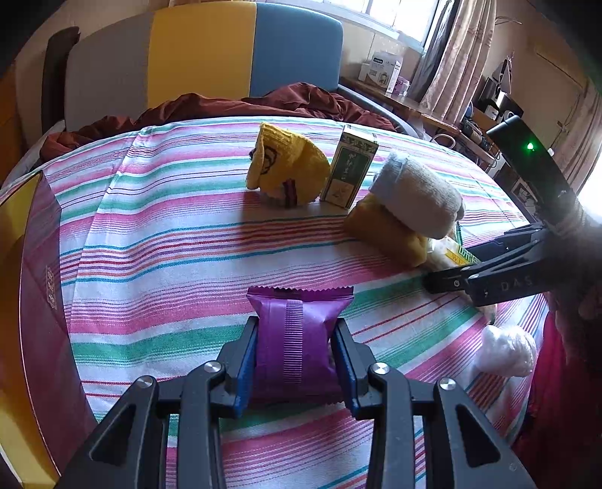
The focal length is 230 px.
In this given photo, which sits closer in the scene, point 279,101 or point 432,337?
point 432,337

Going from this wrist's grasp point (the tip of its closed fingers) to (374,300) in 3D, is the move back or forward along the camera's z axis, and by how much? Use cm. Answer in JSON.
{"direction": "forward", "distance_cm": 2.0}

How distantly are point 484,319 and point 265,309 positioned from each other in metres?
0.202

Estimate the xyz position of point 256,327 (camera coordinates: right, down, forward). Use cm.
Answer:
(-1.8, 2.9, 10.1)

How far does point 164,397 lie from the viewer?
0.060m

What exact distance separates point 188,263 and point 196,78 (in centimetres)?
79.7

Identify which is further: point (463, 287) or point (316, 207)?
point (316, 207)

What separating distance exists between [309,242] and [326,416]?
11.9cm

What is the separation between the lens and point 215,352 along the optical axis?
0.110 meters

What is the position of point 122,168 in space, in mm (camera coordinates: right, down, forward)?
(-196, -107, 192)

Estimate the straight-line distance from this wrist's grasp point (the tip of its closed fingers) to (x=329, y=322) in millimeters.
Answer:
34

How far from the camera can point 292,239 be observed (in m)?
0.170

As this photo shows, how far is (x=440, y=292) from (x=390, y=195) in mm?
89

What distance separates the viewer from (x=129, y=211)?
0.162 m

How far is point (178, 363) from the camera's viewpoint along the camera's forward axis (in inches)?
4.00

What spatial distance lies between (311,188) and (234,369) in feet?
0.483

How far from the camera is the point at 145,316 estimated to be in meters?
0.114

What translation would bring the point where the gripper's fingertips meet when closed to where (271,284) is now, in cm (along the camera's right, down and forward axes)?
(-1.5, -2.1, 1.2)

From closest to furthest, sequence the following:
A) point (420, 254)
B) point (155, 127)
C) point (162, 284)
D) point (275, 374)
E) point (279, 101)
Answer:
point (275, 374), point (162, 284), point (420, 254), point (155, 127), point (279, 101)

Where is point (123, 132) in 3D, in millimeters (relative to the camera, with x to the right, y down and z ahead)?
(-304, -229, 276)

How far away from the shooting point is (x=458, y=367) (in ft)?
0.413

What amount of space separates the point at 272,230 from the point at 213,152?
140 millimetres

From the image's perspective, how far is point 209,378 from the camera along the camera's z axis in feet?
0.221

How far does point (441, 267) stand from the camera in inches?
6.72

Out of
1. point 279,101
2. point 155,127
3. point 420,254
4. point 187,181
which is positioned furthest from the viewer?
point 279,101

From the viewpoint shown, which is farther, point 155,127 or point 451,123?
point 451,123

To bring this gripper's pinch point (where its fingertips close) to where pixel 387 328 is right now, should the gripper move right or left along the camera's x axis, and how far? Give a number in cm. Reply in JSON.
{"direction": "right", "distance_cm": 6.0}
